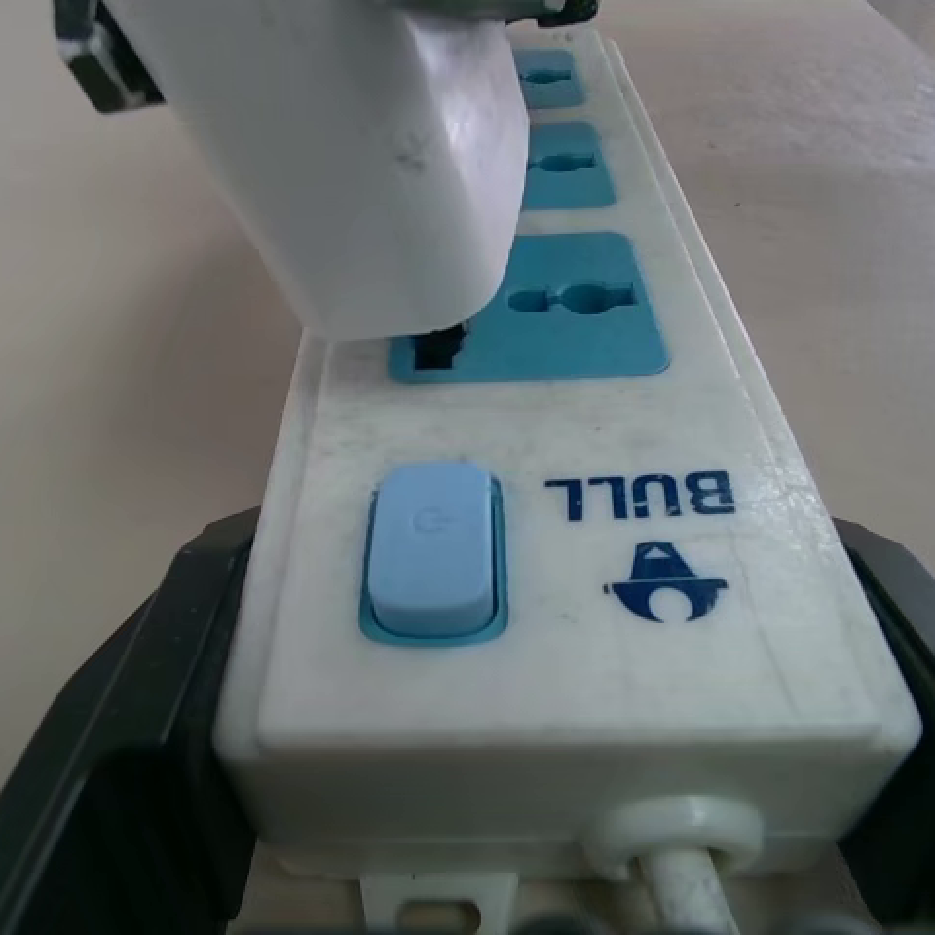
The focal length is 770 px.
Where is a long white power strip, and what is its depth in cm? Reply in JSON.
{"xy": [686, 692], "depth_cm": 6.1}
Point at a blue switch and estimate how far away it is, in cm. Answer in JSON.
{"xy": [435, 583], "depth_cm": 6.6}
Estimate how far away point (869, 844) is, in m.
0.068
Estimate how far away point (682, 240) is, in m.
0.110
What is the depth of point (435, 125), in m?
0.065
